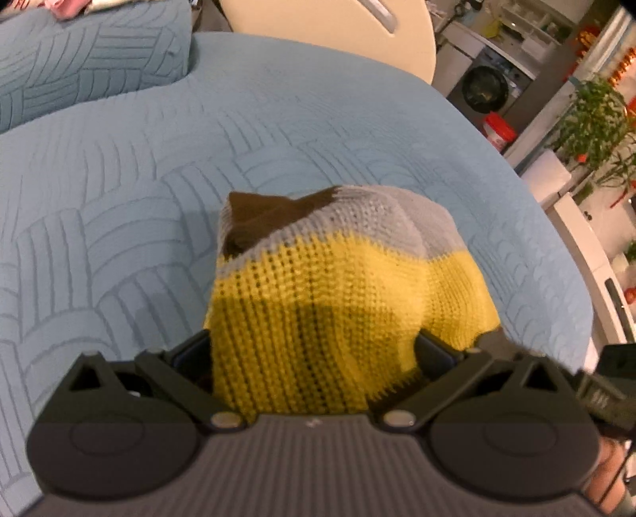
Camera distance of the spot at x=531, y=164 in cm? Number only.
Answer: 165.9
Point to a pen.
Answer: not in view
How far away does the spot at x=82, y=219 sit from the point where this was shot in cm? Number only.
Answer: 17.1
